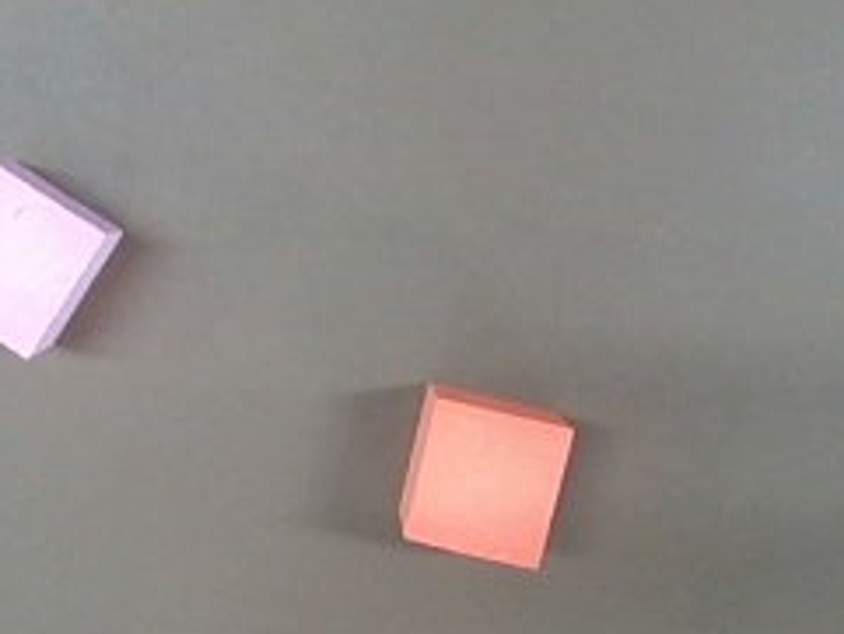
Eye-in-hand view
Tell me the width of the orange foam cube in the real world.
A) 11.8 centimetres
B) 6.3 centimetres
B) 6.3 centimetres
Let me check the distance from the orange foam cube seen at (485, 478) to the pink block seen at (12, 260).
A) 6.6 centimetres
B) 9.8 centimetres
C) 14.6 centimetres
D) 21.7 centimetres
D) 21.7 centimetres
